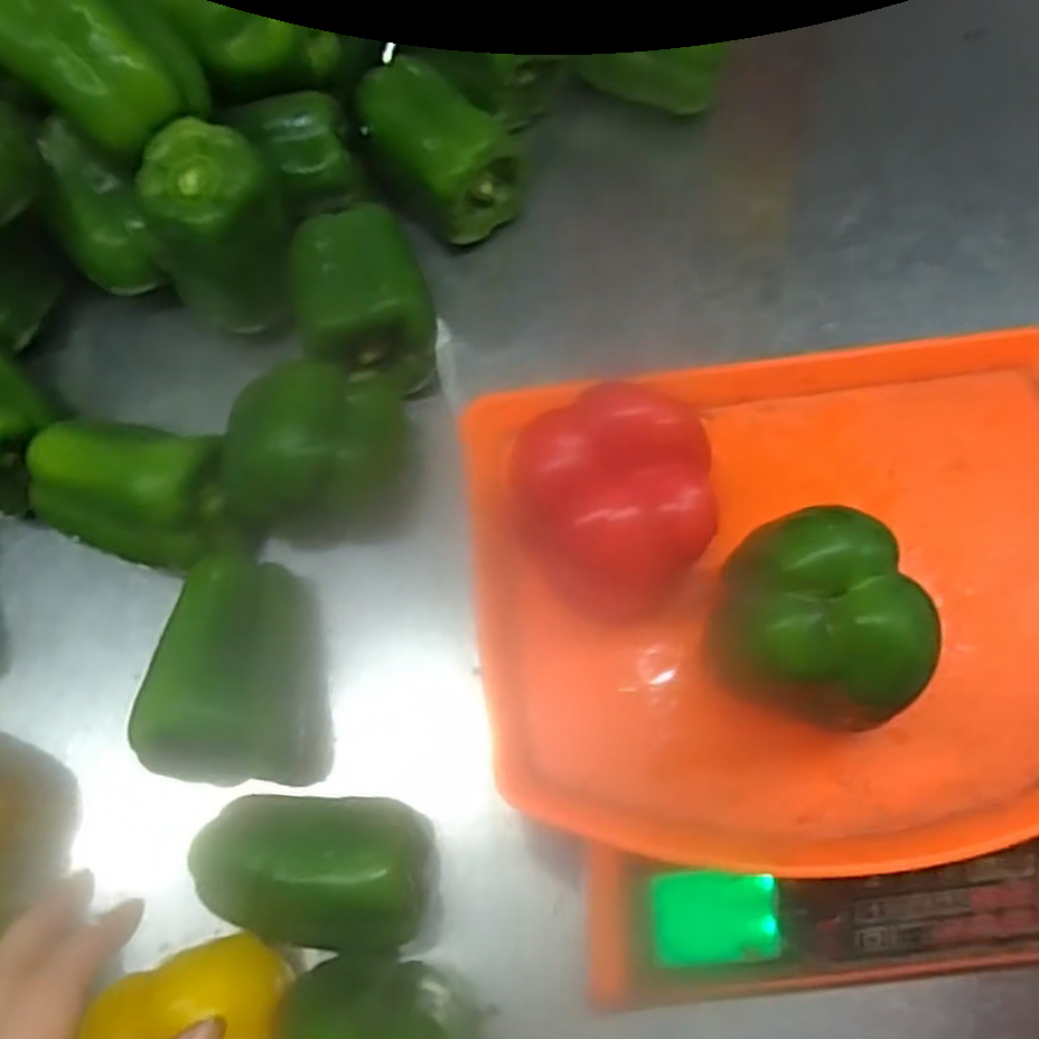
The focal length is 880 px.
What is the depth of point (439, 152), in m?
0.538
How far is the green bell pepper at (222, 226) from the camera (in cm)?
51.6
